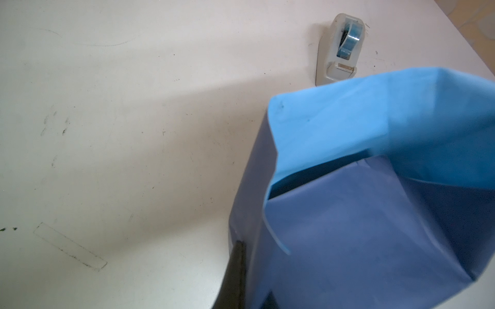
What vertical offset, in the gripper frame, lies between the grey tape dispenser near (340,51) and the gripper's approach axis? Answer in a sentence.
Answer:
That's 103mm up, gripper frame.
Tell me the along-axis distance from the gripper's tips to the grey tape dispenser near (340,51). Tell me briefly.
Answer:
About 254mm, forward only.
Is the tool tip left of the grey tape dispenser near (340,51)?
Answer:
yes
